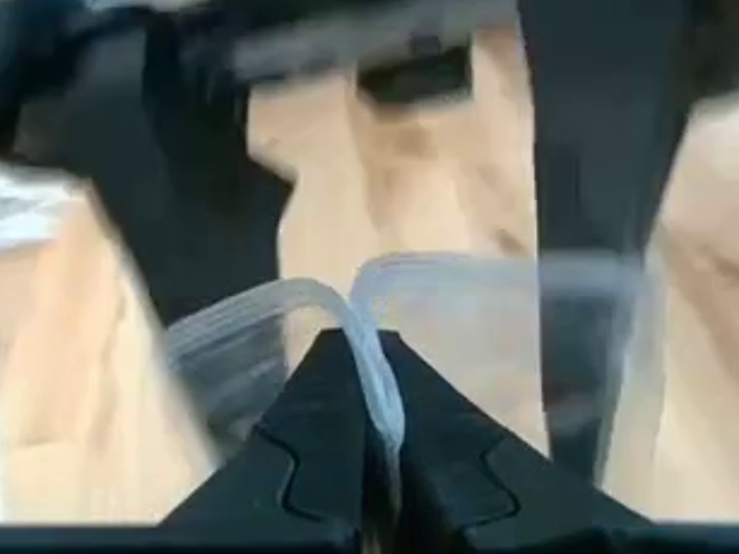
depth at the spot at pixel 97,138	13.4 cm
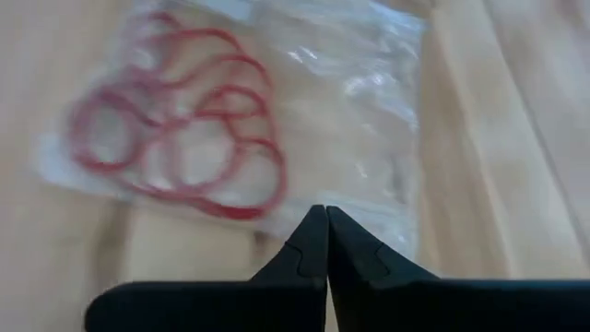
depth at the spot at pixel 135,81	14.1 cm
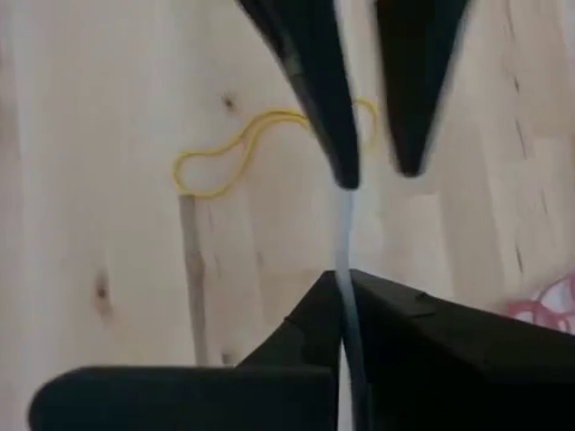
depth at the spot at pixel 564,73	29.6 cm
